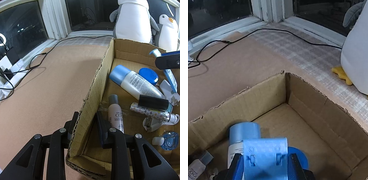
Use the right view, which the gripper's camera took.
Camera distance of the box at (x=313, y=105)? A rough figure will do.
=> That's 20 centimeters.
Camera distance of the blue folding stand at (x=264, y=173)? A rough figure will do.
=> That's 10 centimeters.
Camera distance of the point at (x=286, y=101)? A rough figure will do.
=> That's 25 centimeters.
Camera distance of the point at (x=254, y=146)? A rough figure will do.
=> That's 11 centimeters.
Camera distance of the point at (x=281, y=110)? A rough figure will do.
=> That's 24 centimeters.
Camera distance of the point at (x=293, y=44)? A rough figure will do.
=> That's 41 centimeters.
